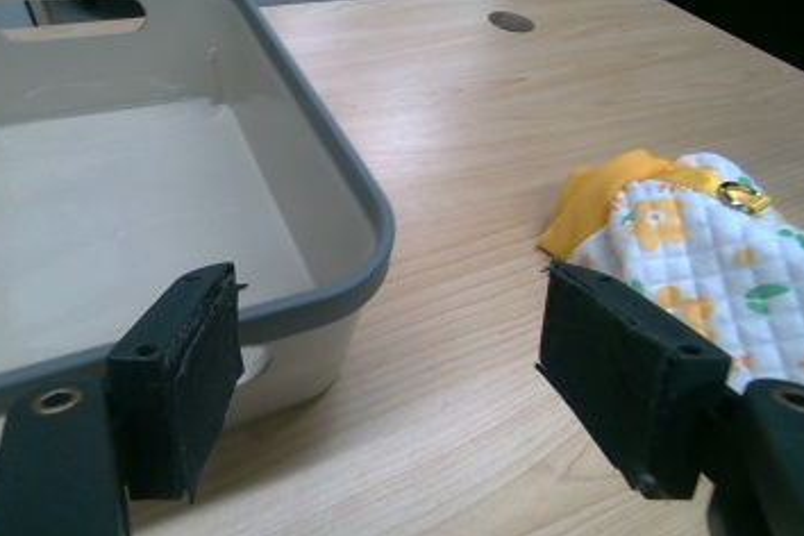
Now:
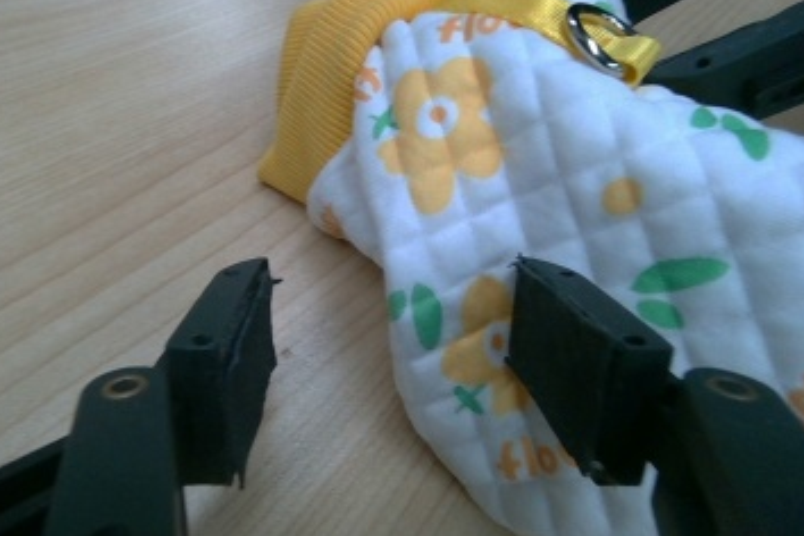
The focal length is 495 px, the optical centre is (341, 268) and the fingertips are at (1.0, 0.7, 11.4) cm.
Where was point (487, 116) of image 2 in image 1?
[678, 221]
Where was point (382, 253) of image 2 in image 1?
[621, 265]
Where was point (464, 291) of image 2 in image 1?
[659, 289]
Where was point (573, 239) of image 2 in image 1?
[717, 274]
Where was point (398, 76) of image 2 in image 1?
[636, 201]
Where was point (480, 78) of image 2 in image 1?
[677, 206]
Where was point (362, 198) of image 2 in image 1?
[609, 249]
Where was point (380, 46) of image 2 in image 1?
[624, 190]
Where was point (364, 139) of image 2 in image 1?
[615, 225]
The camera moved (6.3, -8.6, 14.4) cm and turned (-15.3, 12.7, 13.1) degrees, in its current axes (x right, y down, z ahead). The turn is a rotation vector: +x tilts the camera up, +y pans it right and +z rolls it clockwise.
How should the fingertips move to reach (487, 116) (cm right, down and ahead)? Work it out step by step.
In image 1: (678, 221)
Lens distortion: small
Without the rotation = (678, 221) rotated by (15.3, -12.7, -13.1) degrees = (523, 32)
Disparity in y = 32 - 116 = -84 px
Pixels from centre = 32 - 268 = -236 px
Depth = (focal length * move down - pixels from centre * move ahead) / disparity = (495 * (-8.6) - (-236) * 14.4) / (-84) = (-4257 - (-3398.4)) / (-84) = -858.6 / (-84) = 10.2 cm
Right of the camera = (x - centre x) * depth / focal length = (487 - 341) * 10.2 / 495 = 3.0 cm
Down from the camera = (y - centre y) * depth / focal length = (116 - 268) * 10.2 / 495 = -3.1 cm
From the fingertips = (right, down, depth) - fingertips = (3.0, -3.1, 10.2) - (1.0, 0.7, 11.4) = (2.0, -3.8, -1.2) cm
Between the fingers? no
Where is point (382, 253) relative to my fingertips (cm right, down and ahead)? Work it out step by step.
In image 1: (621, 265)
Lens distortion: small
Without the rotation = (621, 265) rotated by (15.3, -12.7, -13.1) degrees = (479, 87)
Disparity in y = 87 - 253 = -166 px
Pixels from centre = 87 - 268 = -181 px
Depth = (focal length * move down - pixels from centre * move ahead) / disparity = (495 * (-8.6) - (-181) * 14.4) / (-166) = (-4257 - (-2606.4)) / (-166) = -1650.6 / (-166) = 9.9 cm
Right of the camera = (x - centre x) * depth / focal length = (382 - 341) * 9.9 / 495 = 0.8 cm
Down from the camera = (y - centre y) * depth / focal length = (253 - 268) * 9.9 / 495 = -0.3 cm
From the fingertips = (right, down, depth) - fingertips = (0.8, -0.3, 9.9) - (1.0, 0.7, 11.4) = (-0.2, -1.0, -1.5) cm
Between the fingers? maybe
